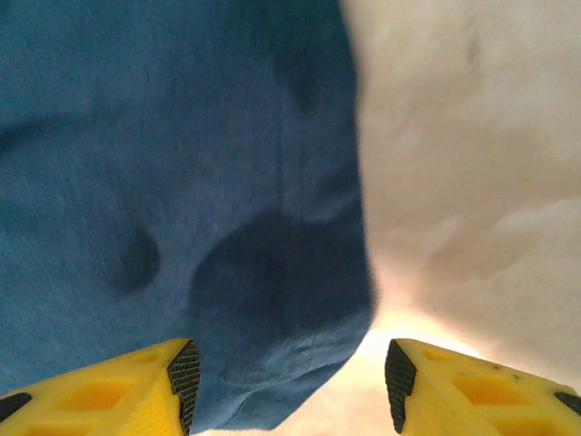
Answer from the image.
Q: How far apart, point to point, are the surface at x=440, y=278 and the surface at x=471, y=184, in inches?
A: 1.1 inches
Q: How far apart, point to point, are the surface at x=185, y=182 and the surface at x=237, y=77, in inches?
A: 1.6 inches
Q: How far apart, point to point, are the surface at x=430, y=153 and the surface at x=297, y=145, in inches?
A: 1.5 inches
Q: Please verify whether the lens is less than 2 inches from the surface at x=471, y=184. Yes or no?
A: No
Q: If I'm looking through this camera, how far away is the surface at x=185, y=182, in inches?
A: 5.0 inches
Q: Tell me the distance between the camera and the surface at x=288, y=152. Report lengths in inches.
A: 4.5 inches
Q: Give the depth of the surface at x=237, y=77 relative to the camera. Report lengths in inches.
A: 4.5 inches
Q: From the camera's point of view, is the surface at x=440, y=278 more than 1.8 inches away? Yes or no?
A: Yes
